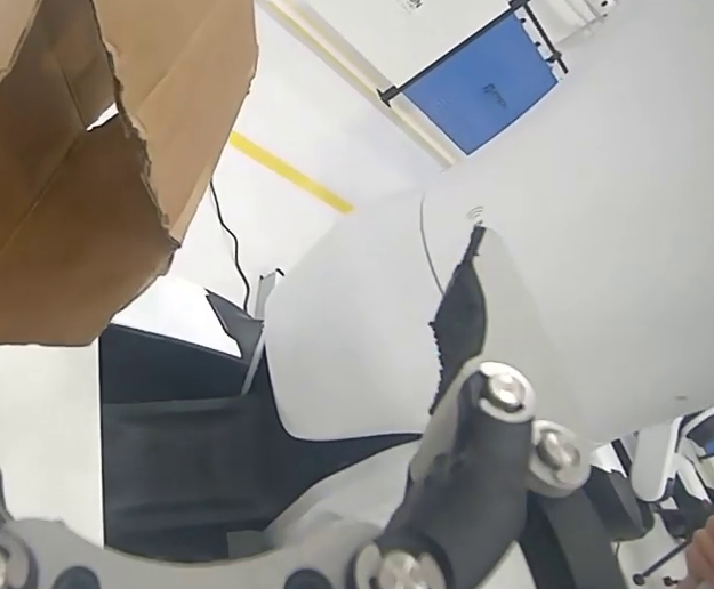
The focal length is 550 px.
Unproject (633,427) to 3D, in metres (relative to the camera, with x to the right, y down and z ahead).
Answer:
(0.161, 0.077, 0.391)

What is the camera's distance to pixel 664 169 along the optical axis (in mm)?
310

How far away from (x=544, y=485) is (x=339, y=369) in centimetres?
35.5

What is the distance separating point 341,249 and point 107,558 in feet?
1.364

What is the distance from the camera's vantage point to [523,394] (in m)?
0.093

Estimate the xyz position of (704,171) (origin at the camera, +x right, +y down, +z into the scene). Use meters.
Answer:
(0.162, -0.059, 0.297)

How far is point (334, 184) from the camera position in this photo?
2.577 metres

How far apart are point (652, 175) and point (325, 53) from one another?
3.429 metres

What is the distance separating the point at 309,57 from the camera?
3121 mm

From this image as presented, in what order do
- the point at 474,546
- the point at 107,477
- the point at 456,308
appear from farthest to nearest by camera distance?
1. the point at 107,477
2. the point at 456,308
3. the point at 474,546

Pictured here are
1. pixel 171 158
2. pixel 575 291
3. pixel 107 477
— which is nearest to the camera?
pixel 171 158

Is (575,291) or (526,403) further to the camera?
(575,291)

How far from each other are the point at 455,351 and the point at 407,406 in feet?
0.994

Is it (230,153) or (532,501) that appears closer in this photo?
(532,501)

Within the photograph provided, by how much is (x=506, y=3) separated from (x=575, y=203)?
389.8 centimetres

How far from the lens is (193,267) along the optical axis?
1.474m

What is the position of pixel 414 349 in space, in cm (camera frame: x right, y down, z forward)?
(3.6, 3.6, 39.8)

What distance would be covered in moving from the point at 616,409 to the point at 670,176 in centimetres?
14.1

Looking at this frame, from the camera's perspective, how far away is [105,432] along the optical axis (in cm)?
69.1

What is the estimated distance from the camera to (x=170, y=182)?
0.139 m

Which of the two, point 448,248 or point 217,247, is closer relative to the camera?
point 448,248

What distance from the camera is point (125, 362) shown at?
72.5cm

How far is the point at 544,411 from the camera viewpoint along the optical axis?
97mm
